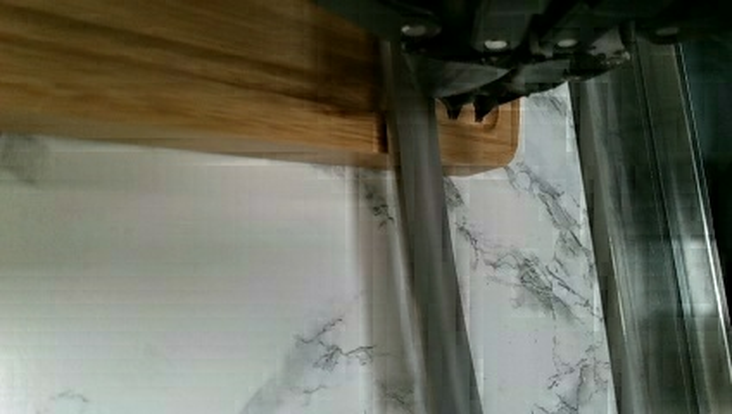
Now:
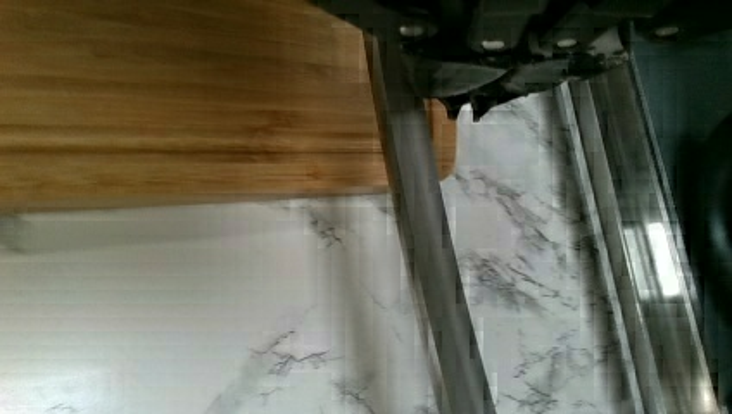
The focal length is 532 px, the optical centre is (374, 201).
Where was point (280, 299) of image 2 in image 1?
[330, 280]
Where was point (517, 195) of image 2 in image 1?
[557, 195]
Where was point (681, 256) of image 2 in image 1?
[716, 270]
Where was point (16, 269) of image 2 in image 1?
[28, 208]
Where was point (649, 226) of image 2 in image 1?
[687, 241]
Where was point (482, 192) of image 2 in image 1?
[527, 187]
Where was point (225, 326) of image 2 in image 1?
[270, 306]
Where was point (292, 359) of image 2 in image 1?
[339, 352]
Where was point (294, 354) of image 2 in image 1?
[341, 346]
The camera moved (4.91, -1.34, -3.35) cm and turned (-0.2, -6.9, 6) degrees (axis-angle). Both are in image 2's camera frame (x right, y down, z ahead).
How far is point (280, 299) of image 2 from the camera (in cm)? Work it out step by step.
Same point in image 1: (330, 280)
Lens distortion: small
Without the rotation = (330, 280) rotated by (0.2, 6.9, -6) degrees = (402, 279)
Shift in x = 402 − 280 = 122 px
Pixels from centre = 402 − 374 = 28 px
Depth = (focal length × move right − pixels from centre × move ahead) / shift = (532 × 4.91 − 28 × (-3.35)) / 122 = (2612.12 − (-93.8)) / 122 = 2705.92 / 122 = 22.2 cm
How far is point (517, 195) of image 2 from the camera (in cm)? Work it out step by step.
Same point in image 1: (557, 195)
Lens distortion: small
Without the rotation = (557, 195) rotated by (0.2, 6.9, -6) degrees = (630, 169)
Shift in x = 630 − 517 = 113 px
Pixels from centre = 630 − 374 = 256 px
Depth = (focal length × move right − pixels from centre × move ahead) / shift = (532 × 4.91 − 256 × (-3.35)) / 113 = (2612.12 − (-857.6)) / 113 = 3469.72 / 113 = 30.7 cm
